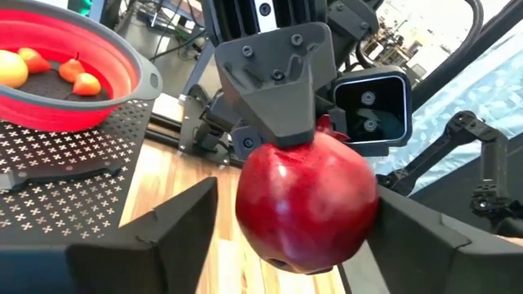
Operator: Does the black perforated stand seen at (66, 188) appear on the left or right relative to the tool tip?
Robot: left
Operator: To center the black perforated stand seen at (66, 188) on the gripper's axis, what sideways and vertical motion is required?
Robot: left by 230 mm / down by 85 mm
